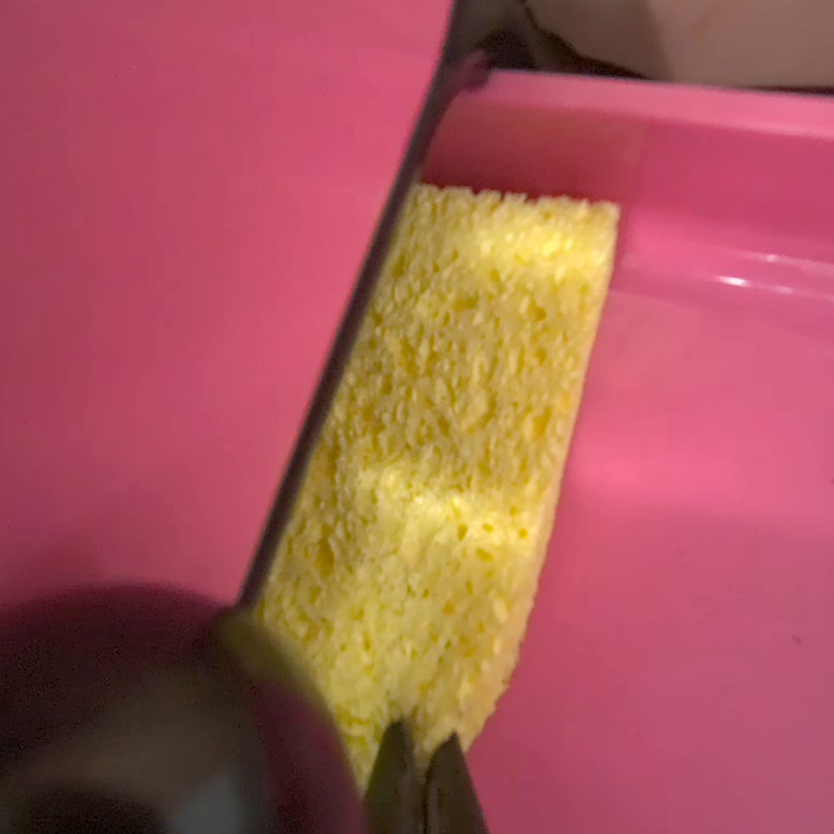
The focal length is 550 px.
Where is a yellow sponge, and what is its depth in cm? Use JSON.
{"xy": [397, 602], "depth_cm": 9.1}
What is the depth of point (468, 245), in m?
0.100
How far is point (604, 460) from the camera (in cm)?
10.0
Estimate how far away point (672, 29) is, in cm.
9.9
